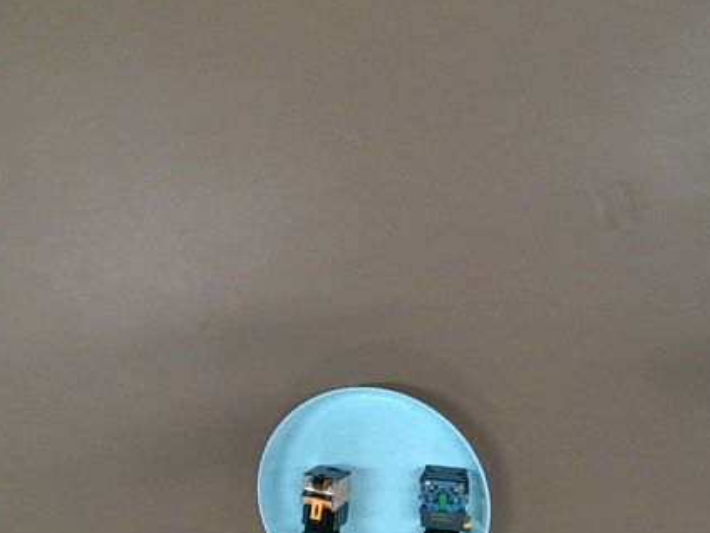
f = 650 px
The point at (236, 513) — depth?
The camera is 21.0 inches from the point at (236, 513).
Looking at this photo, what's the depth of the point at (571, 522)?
Estimated at 18.4 inches.
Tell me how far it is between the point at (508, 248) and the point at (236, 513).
Close to 12.3 inches.
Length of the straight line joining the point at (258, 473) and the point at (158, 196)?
approx 9.5 inches
